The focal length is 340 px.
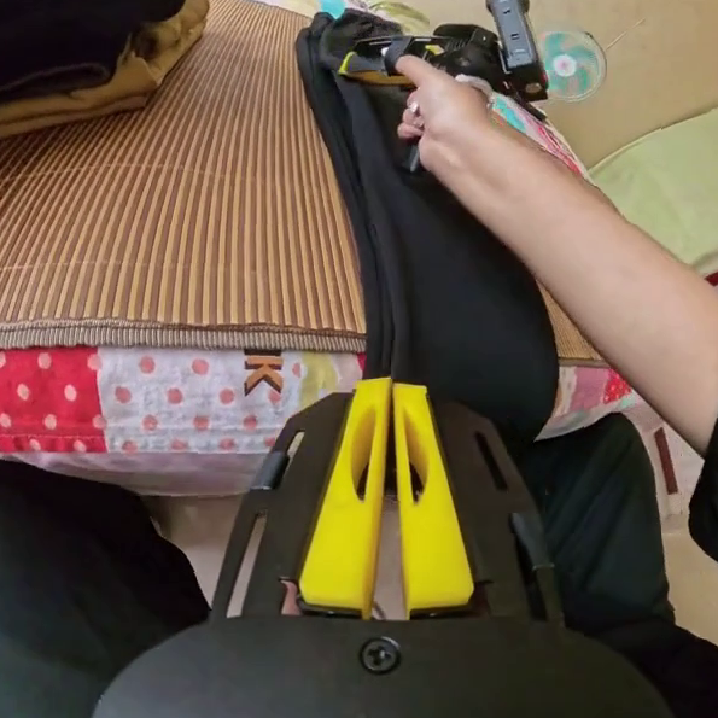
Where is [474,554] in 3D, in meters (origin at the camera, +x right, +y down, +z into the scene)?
(0.024, 0.041, 0.062)

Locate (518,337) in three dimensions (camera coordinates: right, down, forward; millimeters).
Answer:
(145, -22, 291)

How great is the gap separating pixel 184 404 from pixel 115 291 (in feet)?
0.250

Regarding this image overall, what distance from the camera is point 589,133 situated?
1.304m

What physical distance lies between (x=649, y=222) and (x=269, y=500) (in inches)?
83.03

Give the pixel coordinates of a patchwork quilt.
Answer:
(17, 397)

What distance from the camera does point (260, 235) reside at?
22.9 cm

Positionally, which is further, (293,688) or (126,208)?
(126,208)

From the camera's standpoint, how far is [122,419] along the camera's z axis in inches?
6.52

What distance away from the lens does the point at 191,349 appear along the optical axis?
0.180m

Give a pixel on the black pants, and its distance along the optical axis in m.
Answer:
(439, 282), 0.276 m

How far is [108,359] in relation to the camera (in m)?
0.158

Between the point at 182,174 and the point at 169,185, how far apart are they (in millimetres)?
17

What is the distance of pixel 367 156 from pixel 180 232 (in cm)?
19.4

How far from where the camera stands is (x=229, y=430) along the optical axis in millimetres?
196

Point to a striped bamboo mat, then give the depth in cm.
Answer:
(114, 210), 18.7 cm

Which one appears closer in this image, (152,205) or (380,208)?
(152,205)

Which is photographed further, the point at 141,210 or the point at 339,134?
the point at 339,134

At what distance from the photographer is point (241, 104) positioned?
0.977 feet

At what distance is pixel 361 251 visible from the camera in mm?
255
